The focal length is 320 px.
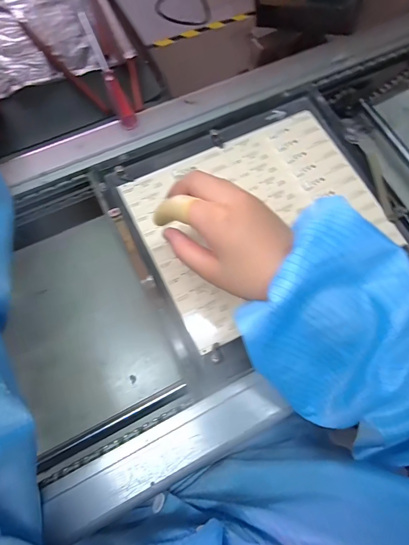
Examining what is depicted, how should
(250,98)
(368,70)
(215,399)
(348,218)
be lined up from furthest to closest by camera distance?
(368,70), (250,98), (215,399), (348,218)

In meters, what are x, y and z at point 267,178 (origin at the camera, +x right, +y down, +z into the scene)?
(0.075, -0.111, 0.376)

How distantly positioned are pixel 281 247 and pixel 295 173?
0.196m

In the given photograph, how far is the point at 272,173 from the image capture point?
0.378 metres

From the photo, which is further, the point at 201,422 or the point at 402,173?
the point at 402,173

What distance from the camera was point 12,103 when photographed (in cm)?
38.5

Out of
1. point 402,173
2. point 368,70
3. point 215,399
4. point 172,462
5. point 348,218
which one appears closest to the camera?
point 348,218

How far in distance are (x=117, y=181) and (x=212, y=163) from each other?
11.3 cm

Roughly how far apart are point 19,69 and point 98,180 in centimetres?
19.9

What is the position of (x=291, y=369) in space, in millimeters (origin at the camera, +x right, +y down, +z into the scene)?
(67, 75, 245)

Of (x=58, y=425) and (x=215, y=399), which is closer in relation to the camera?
(x=215, y=399)

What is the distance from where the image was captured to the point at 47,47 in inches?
16.36

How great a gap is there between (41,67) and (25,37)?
0.063 meters

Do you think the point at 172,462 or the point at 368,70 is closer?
the point at 172,462

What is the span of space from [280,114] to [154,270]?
0.856 feet

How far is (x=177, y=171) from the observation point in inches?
14.64

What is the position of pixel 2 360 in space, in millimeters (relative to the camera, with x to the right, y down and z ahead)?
(-162, 70, 251)

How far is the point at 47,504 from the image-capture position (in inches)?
10.14

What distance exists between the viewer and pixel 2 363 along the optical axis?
248 millimetres

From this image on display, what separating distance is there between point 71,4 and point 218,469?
643 mm

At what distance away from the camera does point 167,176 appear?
373 millimetres

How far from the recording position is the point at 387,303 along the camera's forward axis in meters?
0.223

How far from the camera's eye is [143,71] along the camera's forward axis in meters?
0.405
